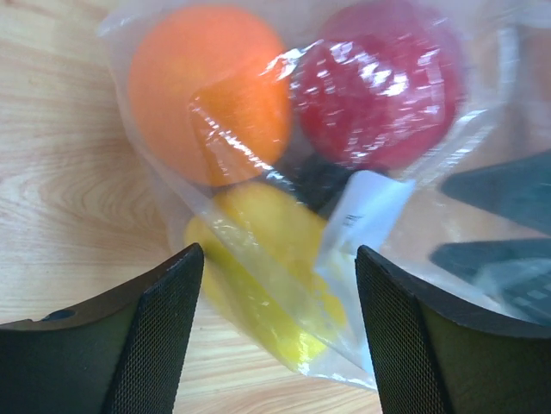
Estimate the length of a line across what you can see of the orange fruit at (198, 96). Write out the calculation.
Real size: about 7.1 cm
Endpoints: (130, 102), (288, 89)
Size in pixels = sqrt((288 - 130)^2 + (102 - 89)^2) = 159 px
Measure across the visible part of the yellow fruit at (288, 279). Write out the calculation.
Real size: about 7.5 cm
Endpoints: (212, 218), (344, 324)
Size in pixels = sqrt((344 - 212)^2 + (324 - 218)^2) = 169 px
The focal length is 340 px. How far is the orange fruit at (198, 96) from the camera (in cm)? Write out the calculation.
Depth = focal length * real size / size in pixels = 340 * 7.1 / 159 = 15.2 cm
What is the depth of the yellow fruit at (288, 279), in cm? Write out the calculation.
Depth = focal length * real size / size in pixels = 340 * 7.5 / 169 = 15.1 cm
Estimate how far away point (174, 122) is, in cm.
14.4
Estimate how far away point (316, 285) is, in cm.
14.7
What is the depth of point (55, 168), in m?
0.158
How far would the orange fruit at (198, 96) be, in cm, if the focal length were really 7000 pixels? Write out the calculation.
Depth = focal length * real size / size in pixels = 7000 * 7.1 / 159 = 312.6 cm
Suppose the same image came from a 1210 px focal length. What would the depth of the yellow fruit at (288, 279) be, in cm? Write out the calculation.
Depth = focal length * real size / size in pixels = 1210 * 7.5 / 169 = 53.7 cm
